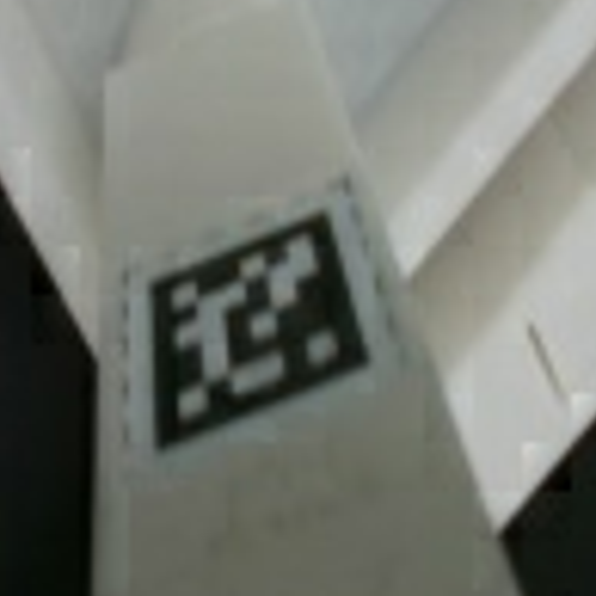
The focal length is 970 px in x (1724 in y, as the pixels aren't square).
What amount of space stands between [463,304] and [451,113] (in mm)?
19

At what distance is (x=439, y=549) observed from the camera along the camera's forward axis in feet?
0.244

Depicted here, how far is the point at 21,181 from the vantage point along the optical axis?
5.50 inches

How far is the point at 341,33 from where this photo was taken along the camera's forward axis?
0.570ft

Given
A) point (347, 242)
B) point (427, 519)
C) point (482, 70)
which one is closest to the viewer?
point (427, 519)

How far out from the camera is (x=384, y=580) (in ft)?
0.241

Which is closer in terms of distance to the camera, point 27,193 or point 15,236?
point 27,193

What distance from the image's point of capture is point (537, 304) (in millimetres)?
163

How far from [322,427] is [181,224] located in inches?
1.21

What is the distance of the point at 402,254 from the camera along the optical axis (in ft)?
0.515

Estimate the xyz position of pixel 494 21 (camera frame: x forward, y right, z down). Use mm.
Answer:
(165, 33, -26)

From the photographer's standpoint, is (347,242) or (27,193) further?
(27,193)

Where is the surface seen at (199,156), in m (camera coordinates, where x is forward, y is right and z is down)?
(0.117, -0.012, -0.010)

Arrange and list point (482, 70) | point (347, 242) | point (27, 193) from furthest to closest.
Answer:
point (482, 70)
point (27, 193)
point (347, 242)

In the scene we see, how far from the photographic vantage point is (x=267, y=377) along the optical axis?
0.293 ft

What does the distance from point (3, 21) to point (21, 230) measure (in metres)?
0.033

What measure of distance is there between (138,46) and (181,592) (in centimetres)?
9.6

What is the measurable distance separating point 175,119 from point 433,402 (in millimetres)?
53

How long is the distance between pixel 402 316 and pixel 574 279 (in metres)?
0.080

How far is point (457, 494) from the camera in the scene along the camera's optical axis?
77mm

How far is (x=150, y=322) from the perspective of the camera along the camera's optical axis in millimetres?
98

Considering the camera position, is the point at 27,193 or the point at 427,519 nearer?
the point at 427,519

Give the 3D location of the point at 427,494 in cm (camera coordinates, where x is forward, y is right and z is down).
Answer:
(7.8, 1.0, 0.9)
